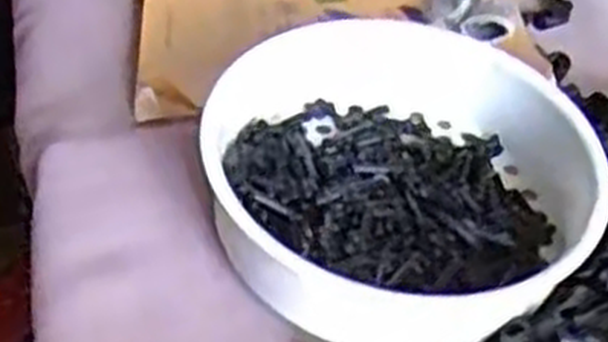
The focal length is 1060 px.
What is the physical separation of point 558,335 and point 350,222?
0.302 ft

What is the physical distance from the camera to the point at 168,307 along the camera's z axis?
0.420m

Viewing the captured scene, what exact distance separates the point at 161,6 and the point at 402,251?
9.02 inches

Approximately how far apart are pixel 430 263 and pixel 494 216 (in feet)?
0.154

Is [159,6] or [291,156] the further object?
[159,6]

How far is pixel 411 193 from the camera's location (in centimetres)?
45.1

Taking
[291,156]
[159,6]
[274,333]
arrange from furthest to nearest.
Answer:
[159,6]
[291,156]
[274,333]

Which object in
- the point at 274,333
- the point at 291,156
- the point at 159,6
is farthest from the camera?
the point at 159,6

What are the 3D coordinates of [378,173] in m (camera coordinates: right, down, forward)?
(0.032, 0.001, 0.462)

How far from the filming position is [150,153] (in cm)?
48.4

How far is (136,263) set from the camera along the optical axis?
436 millimetres

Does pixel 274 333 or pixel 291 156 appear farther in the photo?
pixel 291 156

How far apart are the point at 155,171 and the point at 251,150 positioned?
0.166 ft

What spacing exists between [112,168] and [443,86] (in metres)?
0.158

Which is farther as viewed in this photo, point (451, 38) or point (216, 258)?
point (451, 38)

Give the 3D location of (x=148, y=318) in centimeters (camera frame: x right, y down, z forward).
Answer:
(-6.1, 5.8, 41.7)

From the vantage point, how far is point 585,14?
1.976 feet

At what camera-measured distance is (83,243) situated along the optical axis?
43.9 centimetres

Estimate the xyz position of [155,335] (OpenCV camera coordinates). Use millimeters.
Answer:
(-58, 64, 413)

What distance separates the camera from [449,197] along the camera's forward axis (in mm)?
453

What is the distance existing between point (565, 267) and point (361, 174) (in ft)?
0.332

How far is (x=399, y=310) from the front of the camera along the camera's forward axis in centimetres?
38.3

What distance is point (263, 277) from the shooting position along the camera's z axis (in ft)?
1.316
